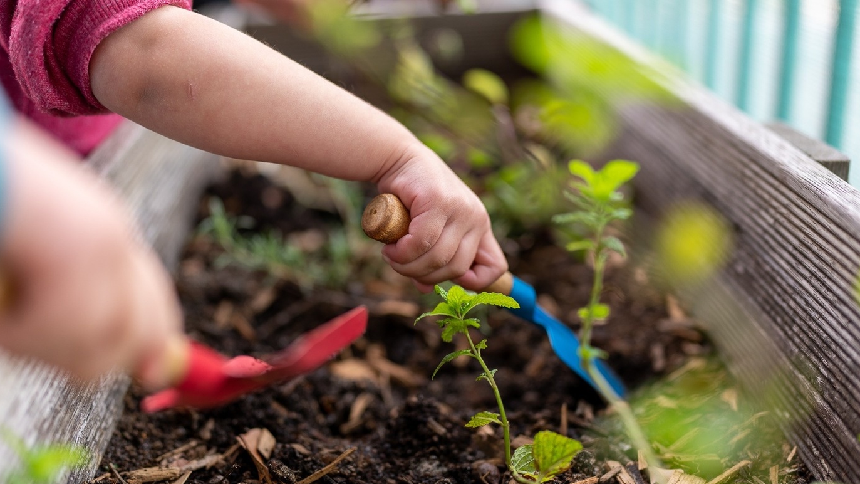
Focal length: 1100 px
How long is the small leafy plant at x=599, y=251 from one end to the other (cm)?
Approximately 16.3 cm.
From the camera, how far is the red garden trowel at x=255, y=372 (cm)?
Approximately 52.6 cm.
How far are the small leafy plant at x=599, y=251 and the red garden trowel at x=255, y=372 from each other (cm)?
Approximately 18.4 cm.
